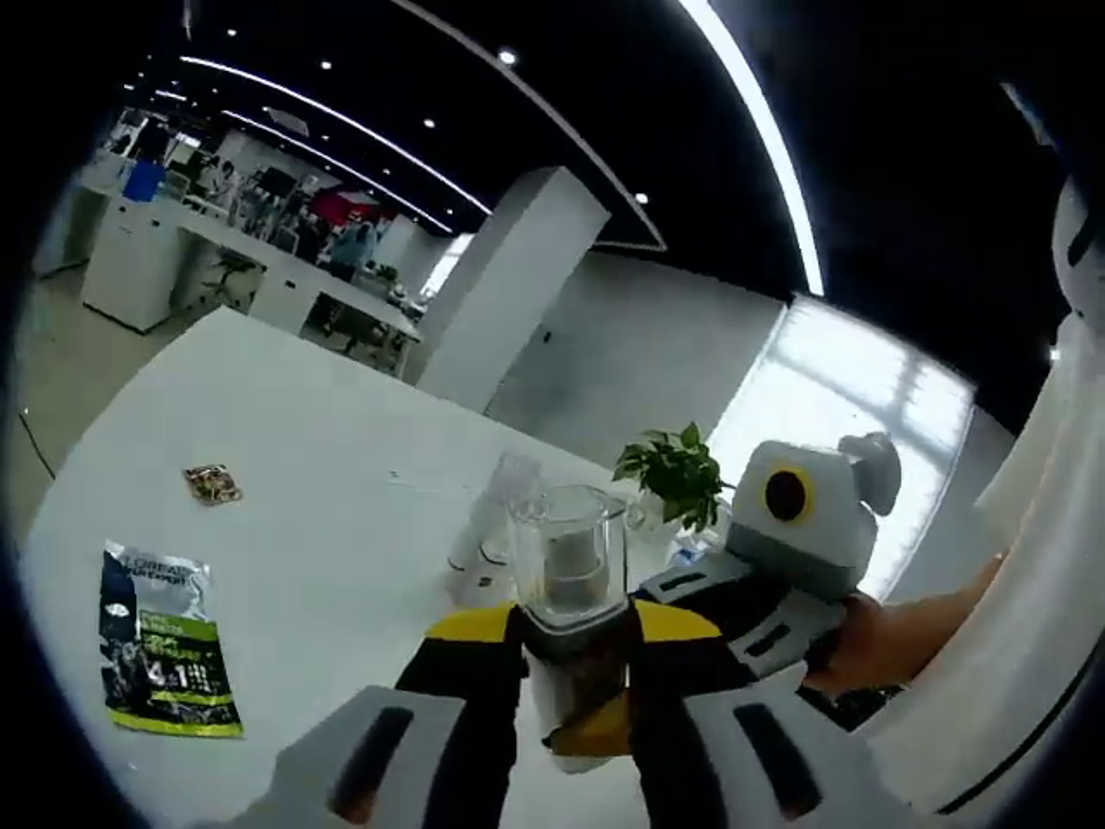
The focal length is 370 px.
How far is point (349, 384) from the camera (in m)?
0.759
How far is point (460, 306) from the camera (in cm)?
253.6
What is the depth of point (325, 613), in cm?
24.7
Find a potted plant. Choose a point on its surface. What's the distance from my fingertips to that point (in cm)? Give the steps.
Where the fingertips would meet: at (562, 578), depth ≈ 12.4 cm
Potted plant: at (674, 465), depth ≈ 107.0 cm
Forward = object depth − fingertip depth = 107.0 − 12.4 = 94.6 cm
Right of the fingertips ≈ 32.0 cm
Down from the fingertips ≈ 3.4 cm
Total distance = √(forward² + right² + down²) = √(94.6² + 32.0² + 3.4²) = 99.9 cm
